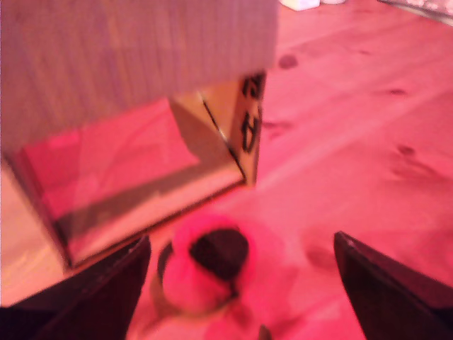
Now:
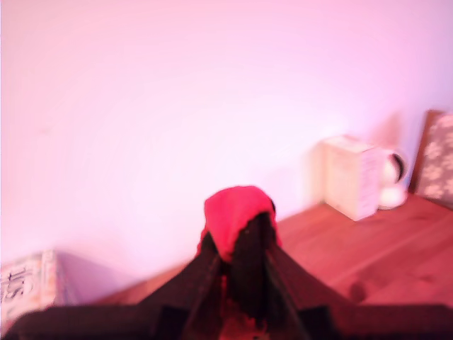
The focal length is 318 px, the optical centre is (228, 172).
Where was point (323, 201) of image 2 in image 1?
out of view
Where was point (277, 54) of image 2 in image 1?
out of view
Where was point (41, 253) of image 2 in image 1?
out of view
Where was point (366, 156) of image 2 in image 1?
out of view
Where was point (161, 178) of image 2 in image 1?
out of view
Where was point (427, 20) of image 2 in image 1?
out of view
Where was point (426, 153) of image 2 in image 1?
out of view
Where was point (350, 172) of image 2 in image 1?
out of view
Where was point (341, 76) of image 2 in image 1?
out of view
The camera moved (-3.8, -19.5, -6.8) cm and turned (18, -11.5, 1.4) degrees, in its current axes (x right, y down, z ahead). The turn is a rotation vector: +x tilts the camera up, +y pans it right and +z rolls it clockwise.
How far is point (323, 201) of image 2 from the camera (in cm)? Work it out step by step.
Same point in image 1: out of view, so can't triangulate
Depth by eye ≈ 68.7 cm
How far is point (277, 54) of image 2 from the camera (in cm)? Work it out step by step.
Same point in image 1: out of view, so can't triangulate
Depth by eye ≈ 50.0 cm
